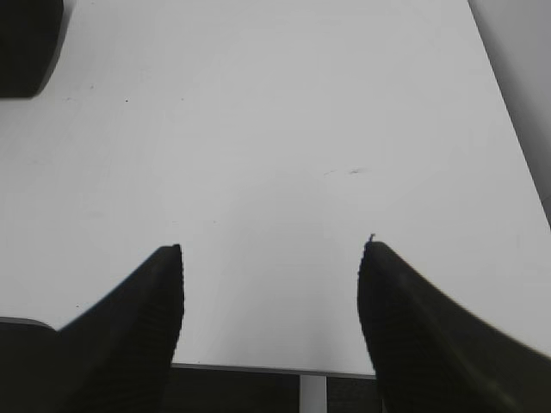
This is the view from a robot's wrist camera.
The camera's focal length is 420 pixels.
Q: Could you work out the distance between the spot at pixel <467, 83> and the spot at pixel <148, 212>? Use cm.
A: 30.8
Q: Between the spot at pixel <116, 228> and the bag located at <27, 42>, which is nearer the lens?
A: spot at pixel <116, 228>
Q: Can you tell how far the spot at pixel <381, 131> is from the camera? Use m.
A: 0.365
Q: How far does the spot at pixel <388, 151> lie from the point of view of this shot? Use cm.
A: 35.5
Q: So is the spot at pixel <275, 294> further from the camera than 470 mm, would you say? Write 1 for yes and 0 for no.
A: 0
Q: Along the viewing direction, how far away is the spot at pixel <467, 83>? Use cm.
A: 39.7
